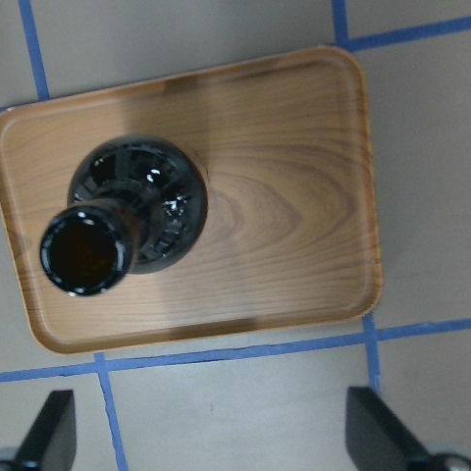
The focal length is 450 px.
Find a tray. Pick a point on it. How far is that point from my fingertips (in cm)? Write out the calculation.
Where the fingertips would meet: at (207, 400), depth ≈ 16.0 cm
Tray: at (284, 254), depth ≈ 38.4 cm
Forward = object depth - fingertip depth = 38.4 - 16.0 = 22.4 cm
Right of the fingertips ≈ 8.1 cm
Down from the fingertips ≈ -4.2 cm
Total distance = √(forward² + right² + down²) = √(22.4² + 8.1² + (-4.2)²) = 24.2 cm
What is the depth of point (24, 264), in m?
0.407
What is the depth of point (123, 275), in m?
0.182
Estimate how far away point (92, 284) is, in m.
0.183
